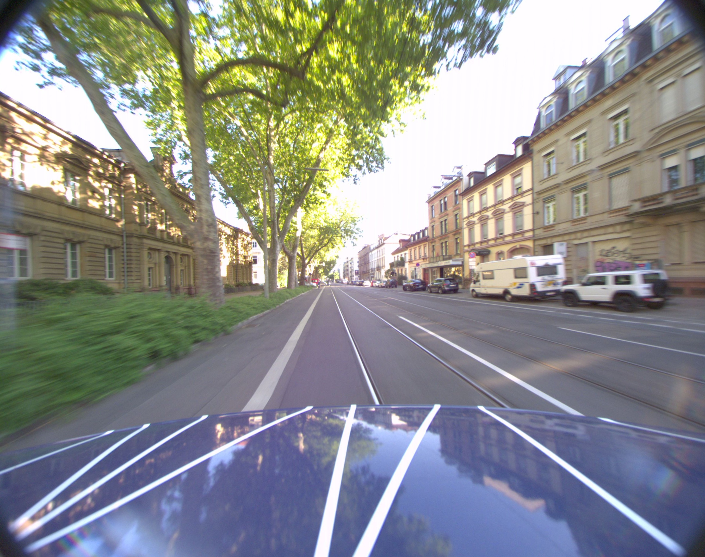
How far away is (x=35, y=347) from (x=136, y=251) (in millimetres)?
19011

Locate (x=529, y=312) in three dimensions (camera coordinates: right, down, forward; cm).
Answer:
(837, 147, 1182)

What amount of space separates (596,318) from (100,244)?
27.3 m

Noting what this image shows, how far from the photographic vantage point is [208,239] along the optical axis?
8.48m

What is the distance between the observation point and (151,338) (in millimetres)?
4810

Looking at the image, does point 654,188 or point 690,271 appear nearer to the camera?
point 690,271

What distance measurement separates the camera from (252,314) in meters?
11.0

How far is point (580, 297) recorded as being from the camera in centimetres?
1197

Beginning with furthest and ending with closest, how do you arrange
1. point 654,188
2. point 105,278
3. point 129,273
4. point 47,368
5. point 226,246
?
point 226,246 → point 129,273 → point 105,278 → point 654,188 → point 47,368

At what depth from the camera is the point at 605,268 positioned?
16.2 meters

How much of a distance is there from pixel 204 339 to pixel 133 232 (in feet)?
59.5

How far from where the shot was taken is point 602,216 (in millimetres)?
16089

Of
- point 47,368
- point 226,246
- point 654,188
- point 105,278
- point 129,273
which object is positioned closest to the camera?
point 47,368

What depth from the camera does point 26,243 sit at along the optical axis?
12.7m

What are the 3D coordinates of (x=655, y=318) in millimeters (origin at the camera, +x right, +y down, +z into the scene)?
(11585, 1415, 9509)

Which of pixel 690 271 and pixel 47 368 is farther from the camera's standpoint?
pixel 690 271

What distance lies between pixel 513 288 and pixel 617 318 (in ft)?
19.1

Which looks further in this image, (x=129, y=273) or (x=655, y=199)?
(x=129, y=273)

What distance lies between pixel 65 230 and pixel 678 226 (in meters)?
33.3

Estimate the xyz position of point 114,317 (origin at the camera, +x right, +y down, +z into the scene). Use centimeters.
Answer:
(-492, 74, 508)

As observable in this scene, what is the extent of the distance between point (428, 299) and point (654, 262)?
12.3 meters

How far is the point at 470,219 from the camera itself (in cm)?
3066

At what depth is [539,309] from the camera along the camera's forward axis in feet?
41.9
